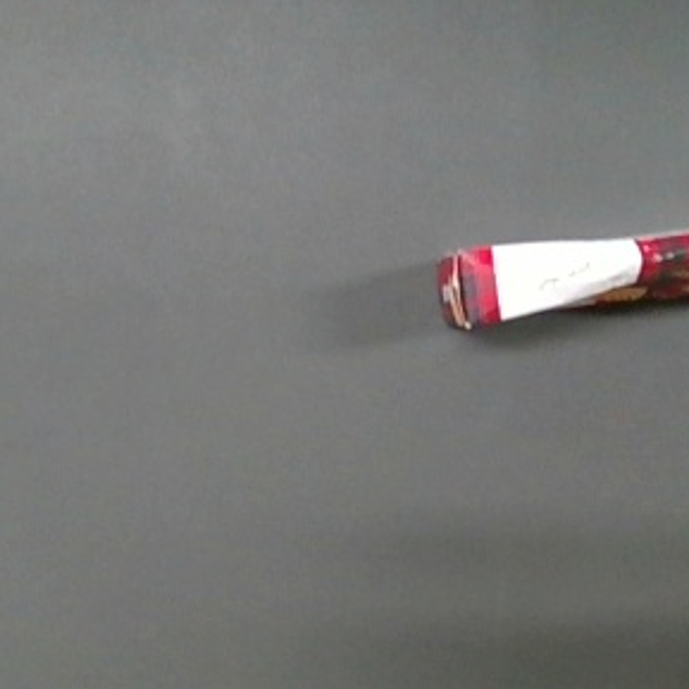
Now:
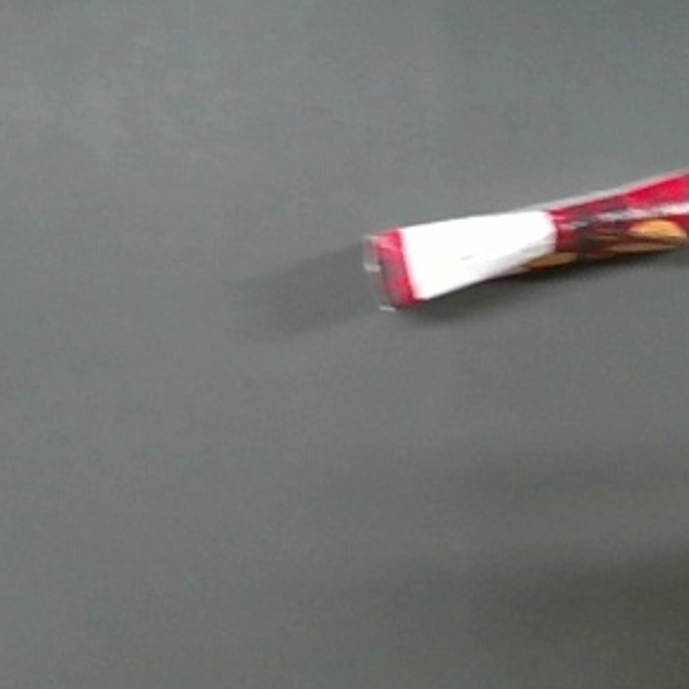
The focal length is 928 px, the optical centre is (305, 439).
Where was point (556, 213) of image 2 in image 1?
[646, 243]
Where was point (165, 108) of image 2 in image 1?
[247, 110]
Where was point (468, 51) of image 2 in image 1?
[555, 81]
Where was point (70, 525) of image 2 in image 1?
[106, 524]
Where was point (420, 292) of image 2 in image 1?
[501, 312]
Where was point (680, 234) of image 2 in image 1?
out of view
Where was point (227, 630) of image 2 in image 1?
[257, 645]
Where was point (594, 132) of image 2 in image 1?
[673, 172]
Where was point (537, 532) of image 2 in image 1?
[582, 568]
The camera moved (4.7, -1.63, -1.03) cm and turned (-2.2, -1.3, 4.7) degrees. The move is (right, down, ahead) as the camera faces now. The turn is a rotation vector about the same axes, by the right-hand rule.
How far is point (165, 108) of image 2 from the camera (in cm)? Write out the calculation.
Match in image 1: (247, 110)
Lens distortion: small
Corrected for the turn = (247, 110) rotated by (2.2, 1.3, -4.7) degrees = (239, 75)
Parallax in x = 239 - 165 = 74 px
Pixels from centre = 239 - 305 = -66 px
Depth = (focal length · move right - pixels from centre · move ahead) / parallax = (928 · 4.7 - (-66) · (-1.03)) / 74 = (4361.6 - 67.98) / 74 = 4293.62 / 74 = 58.0 cm
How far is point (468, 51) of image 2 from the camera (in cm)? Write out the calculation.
Match in image 1: (555, 81)
Lens distortion: small
Corrected for the turn = (555, 81) rotated by (2.2, 1.3, -4.7) degrees = (550, 16)
Parallax in x = 550 - 468 = 82 px
Pixels from centre = 550 - 305 = 245 px
Depth = (focal length · move right - pixels from centre · move ahead) / parallax = (928 · 4.7 - 245 · (-1.03)) / 82 = (4361.6 - (-252.35)) / 82 = 4613.95 / 82 = 56.3 cm
